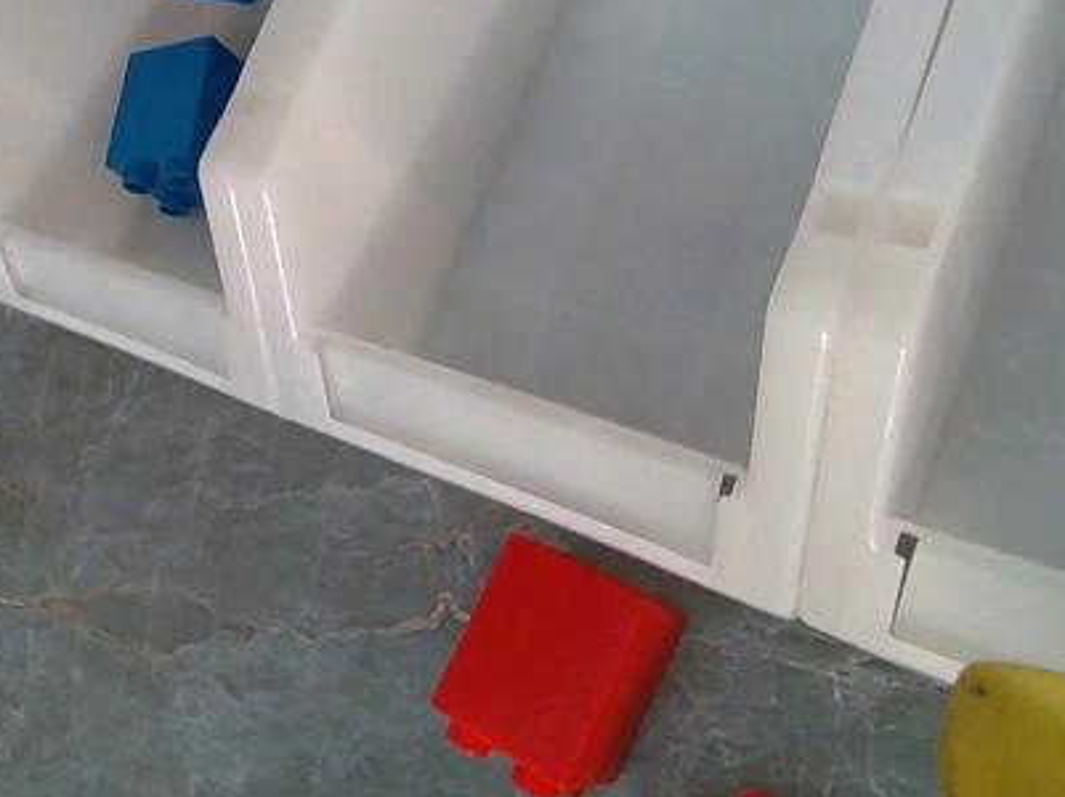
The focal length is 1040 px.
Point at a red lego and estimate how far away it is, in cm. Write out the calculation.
Position in the image: (561, 665)
Edges: (510, 770), (602, 573)
Size in the image = sqrt((602 - 510)^2 + (770 - 573)^2) = 217 px
Real size: about 4.1 cm
Depth = focal length * real size / size in the image = 1040 * 4.1 / 217 = 19.6 cm
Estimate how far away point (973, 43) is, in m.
0.15
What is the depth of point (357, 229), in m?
0.23
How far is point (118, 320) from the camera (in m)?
0.27
